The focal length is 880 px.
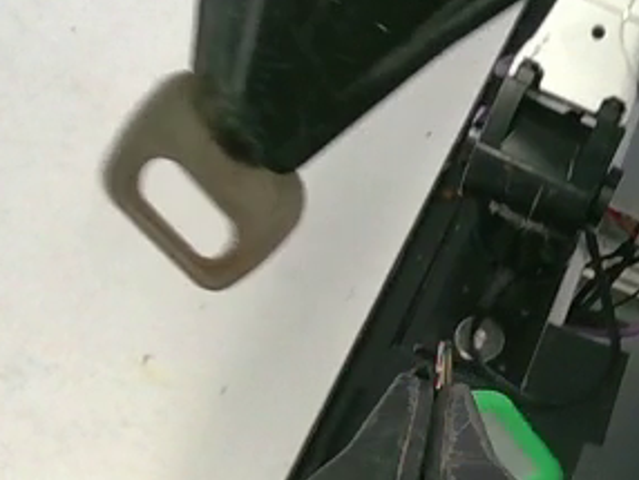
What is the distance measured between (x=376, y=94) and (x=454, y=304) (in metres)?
0.438

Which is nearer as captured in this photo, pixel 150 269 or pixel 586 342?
pixel 586 342

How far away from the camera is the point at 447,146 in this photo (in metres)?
0.607

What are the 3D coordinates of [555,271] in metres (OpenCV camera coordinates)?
(0.148, 0.019, 0.539)

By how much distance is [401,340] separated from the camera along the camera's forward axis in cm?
53.8

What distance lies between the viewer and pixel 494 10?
11.6 centimetres

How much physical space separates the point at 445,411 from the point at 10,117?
1.834 feet

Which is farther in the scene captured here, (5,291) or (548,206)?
(5,291)

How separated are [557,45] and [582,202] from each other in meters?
0.078

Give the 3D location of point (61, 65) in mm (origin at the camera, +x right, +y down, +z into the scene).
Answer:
(-174, -119, 648)

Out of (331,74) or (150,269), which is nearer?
(331,74)

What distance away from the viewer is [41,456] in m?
0.511

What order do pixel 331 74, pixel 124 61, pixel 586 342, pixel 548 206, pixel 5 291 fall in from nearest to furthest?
pixel 331 74, pixel 548 206, pixel 586 342, pixel 5 291, pixel 124 61

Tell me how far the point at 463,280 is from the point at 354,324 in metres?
0.074

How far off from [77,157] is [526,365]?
0.321 meters

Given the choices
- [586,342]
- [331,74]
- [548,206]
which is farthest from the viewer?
[586,342]

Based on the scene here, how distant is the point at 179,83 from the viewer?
10.9cm

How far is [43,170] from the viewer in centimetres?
60.5

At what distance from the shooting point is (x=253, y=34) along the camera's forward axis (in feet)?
0.338

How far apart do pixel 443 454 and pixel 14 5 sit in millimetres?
643

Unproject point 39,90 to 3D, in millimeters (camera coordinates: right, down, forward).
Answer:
(-186, -100, 637)

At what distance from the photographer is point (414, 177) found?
1.954 feet

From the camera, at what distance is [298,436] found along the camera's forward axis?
510mm
